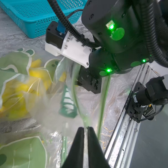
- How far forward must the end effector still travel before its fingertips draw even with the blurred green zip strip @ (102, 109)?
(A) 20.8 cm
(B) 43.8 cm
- (A) 20.8 cm
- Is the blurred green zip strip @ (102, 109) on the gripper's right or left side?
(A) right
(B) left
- (A) right
